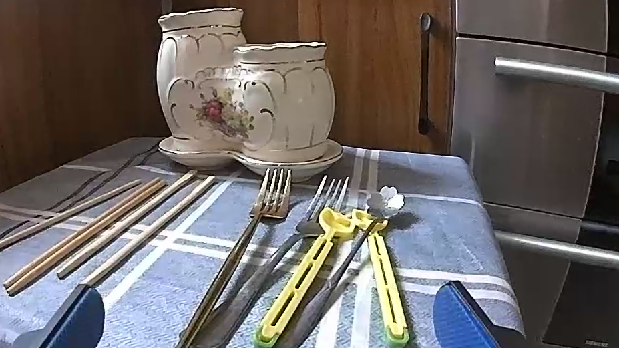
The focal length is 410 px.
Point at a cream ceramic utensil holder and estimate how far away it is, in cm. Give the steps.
Pixel: (286, 85)
Opposite edges: (281, 43), (292, 161)
Size in pixels = √((292 − 281)² + (161 − 43)²) = 119 px
Actual size ≈ 9.8 cm
Distance from the camera = focal length × actual size / size in pixels = 410 × 9.8 / 119 = 33.8 cm
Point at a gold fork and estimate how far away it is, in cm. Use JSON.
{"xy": [271, 203], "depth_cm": 31.7}
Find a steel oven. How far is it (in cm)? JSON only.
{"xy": [583, 73], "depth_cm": 33.9}
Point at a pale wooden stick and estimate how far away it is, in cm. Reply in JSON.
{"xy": [182, 206], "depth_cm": 31.6}
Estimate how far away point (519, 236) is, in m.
0.43
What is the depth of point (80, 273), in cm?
22.2
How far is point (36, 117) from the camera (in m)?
0.50
